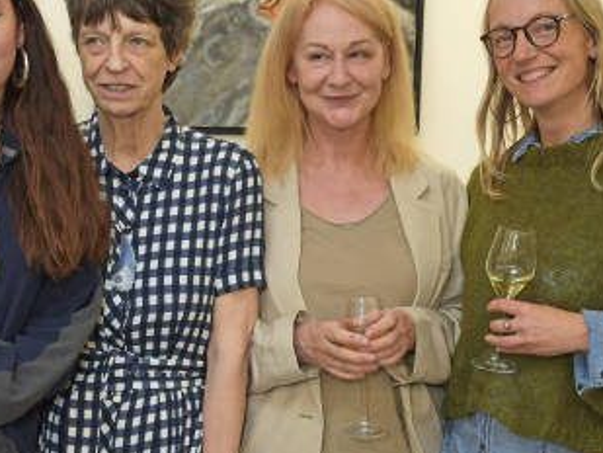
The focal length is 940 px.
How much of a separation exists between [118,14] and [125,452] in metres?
0.73

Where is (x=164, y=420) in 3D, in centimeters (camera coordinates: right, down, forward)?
(-23, 33, 158)

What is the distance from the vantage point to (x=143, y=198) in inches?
62.9

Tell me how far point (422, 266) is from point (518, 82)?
358 millimetres

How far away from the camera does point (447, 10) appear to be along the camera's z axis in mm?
3444

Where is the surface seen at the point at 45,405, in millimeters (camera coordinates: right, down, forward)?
(-435, 304, 1573)

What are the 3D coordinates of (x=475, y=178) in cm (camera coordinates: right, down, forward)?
(33, -9, 183)

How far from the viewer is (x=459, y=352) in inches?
67.5

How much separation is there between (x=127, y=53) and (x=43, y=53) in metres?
0.14

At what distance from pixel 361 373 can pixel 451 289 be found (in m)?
0.30

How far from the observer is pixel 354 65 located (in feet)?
5.58

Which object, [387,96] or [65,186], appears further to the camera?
[387,96]

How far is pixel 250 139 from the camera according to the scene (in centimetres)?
180

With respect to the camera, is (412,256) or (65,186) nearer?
(65,186)

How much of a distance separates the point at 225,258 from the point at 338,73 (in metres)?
0.39

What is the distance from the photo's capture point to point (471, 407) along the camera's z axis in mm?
1667

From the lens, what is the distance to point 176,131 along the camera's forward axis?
1660 millimetres

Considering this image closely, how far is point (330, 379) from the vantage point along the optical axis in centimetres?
168

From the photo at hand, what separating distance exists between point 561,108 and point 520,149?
0.36 feet

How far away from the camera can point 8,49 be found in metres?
1.41
